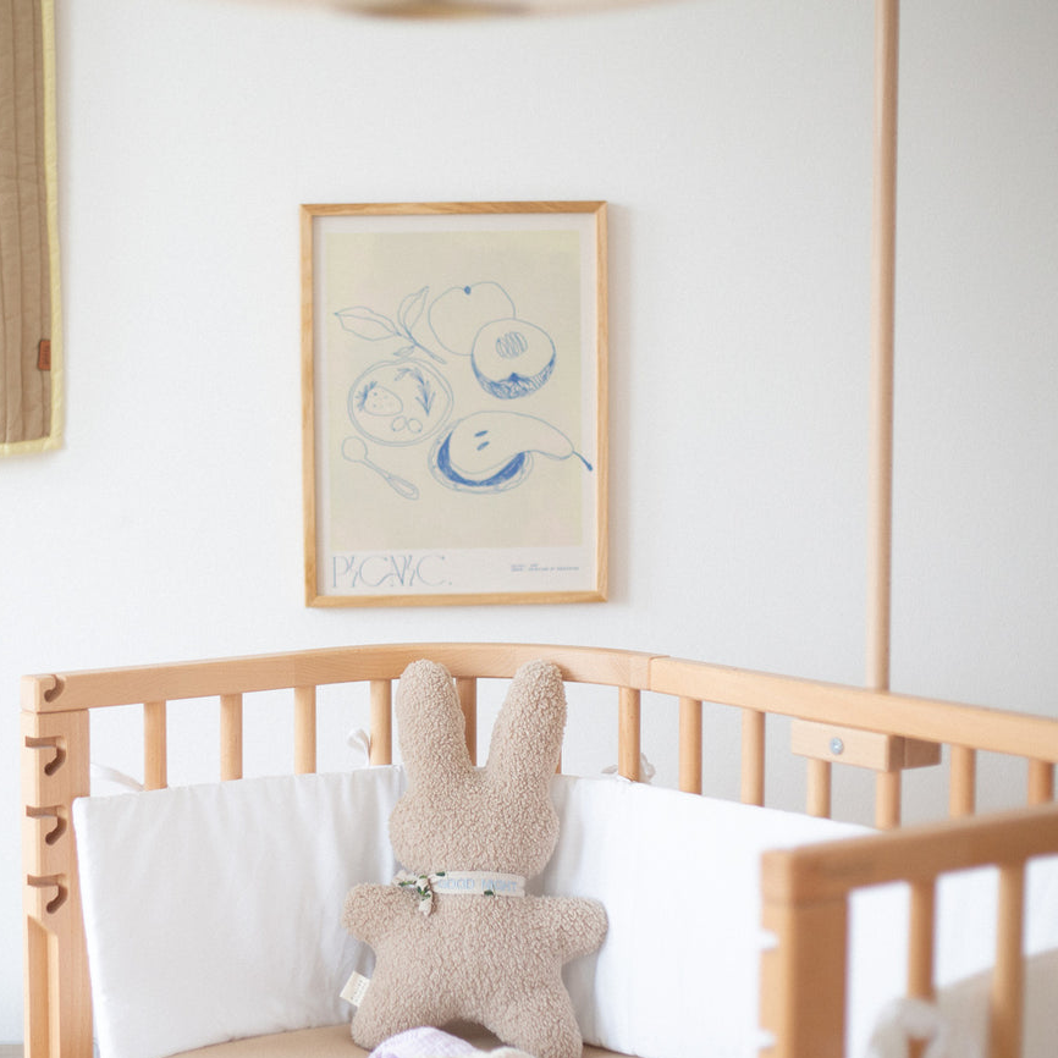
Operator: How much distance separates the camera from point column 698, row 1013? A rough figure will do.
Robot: Roughly 193cm
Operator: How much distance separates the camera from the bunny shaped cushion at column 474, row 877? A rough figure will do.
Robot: Roughly 203cm
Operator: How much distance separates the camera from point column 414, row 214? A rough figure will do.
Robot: Roughly 251cm
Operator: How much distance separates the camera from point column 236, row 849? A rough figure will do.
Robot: Roughly 205cm
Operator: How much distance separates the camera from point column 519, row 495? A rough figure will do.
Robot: Roughly 254cm
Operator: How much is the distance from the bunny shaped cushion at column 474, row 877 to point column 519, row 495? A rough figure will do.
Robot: Roughly 65cm
